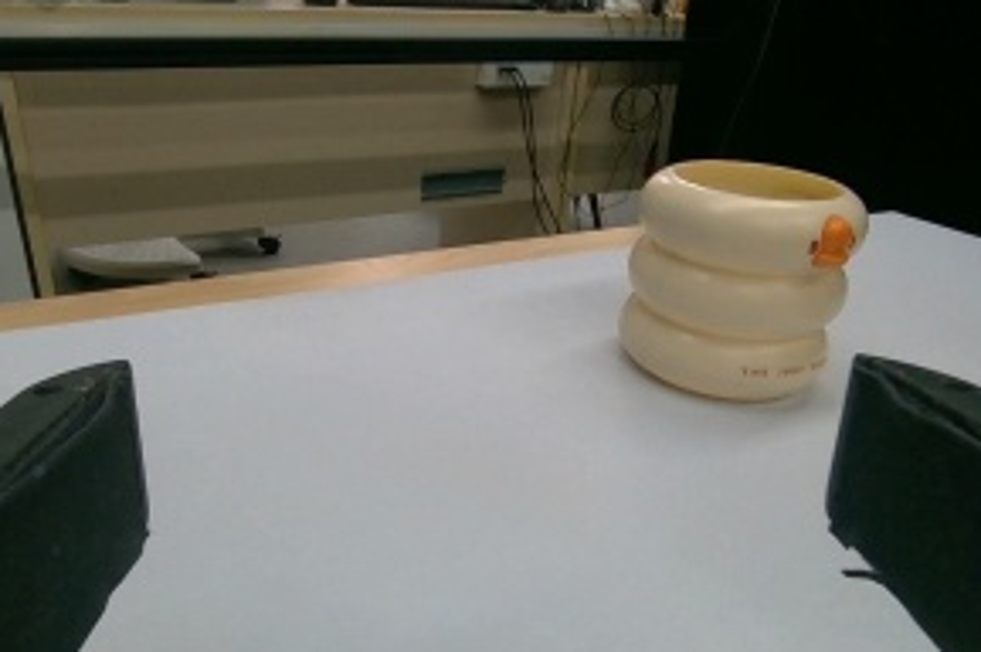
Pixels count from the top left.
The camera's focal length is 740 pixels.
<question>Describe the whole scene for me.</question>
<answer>A cream container shaped like stacked rings, with a small orange decoration, stands on a white-covered table. Two dark gripper fingers reach in from the left and right edges. Behind the table are a beige panel, some hanging cables and a dark area on the right.</answer>
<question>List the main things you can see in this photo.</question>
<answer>Ringed container, white-topped table, gripper fingers, cables</answer>
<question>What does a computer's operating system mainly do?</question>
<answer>Manages hardware and runs programs</answer>
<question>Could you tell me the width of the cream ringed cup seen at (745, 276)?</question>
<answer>100 millimeters.</answer>
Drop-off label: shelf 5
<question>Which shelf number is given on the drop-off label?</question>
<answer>The drop-off label gives shelf 5.</answer>
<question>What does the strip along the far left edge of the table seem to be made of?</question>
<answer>Wood</answer>
